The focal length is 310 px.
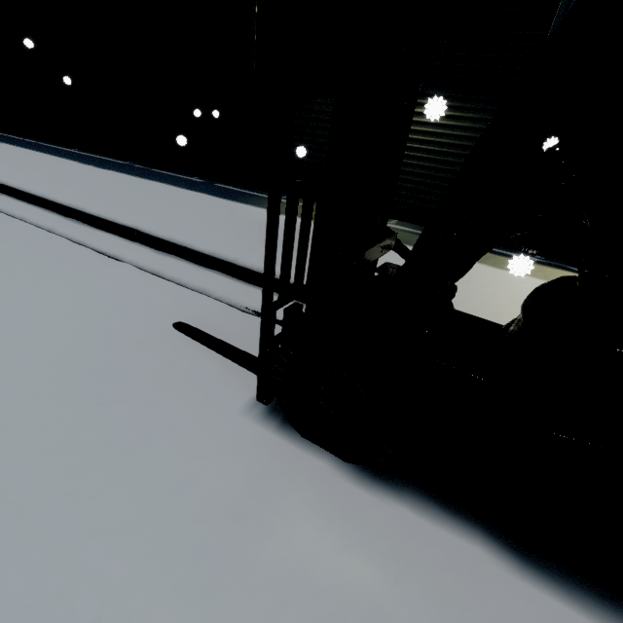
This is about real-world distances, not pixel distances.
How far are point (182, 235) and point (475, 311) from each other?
3.28 meters

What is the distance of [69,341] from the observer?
221 centimetres

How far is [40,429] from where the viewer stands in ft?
5.24

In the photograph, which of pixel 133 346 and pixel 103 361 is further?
pixel 133 346

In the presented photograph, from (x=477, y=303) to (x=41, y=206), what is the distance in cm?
604

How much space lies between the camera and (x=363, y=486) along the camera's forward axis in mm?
1552

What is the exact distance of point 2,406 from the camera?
1.68 meters

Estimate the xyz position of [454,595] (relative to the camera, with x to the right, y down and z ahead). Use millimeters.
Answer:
(555, 1105, 1213)

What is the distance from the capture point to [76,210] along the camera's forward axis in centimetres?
423

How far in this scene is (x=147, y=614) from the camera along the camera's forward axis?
105 cm

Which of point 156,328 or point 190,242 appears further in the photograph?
point 190,242

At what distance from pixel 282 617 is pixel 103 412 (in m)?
1.34

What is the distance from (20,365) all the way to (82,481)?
105 cm

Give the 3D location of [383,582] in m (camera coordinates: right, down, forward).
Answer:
(0.28, 1.06, 1.21)

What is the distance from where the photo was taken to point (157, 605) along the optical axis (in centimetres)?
107

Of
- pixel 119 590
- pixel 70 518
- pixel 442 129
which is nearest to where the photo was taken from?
pixel 119 590

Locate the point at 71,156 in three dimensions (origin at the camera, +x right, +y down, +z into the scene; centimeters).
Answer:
(-644, -417, 836)

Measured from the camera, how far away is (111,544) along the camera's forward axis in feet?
3.96

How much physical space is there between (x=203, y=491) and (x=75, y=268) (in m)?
2.94

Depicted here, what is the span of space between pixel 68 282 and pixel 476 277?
4398 mm

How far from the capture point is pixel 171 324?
8.38 ft

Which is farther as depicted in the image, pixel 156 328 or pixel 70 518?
pixel 156 328

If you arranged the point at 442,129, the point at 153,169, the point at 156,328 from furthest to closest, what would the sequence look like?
the point at 153,169, the point at 442,129, the point at 156,328
